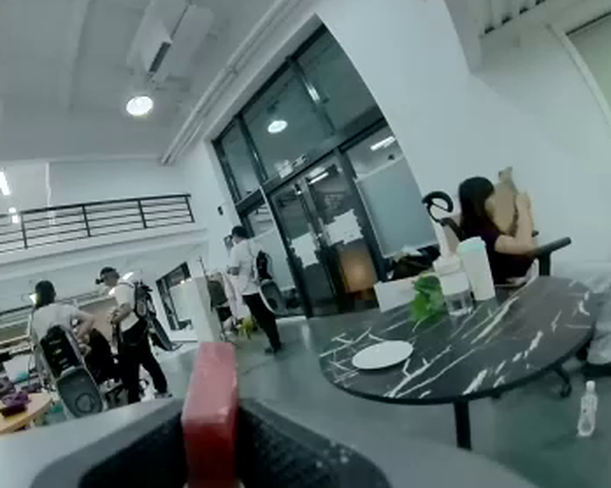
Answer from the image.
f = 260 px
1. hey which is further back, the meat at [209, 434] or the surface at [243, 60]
The surface at [243, 60].
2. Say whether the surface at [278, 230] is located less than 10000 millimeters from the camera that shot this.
Yes.
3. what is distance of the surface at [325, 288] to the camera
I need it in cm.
483.5 centimeters.
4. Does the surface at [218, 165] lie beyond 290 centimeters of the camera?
Yes.
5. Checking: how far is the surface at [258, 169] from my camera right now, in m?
5.262 meters.
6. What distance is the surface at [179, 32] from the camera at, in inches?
137.5 inches.
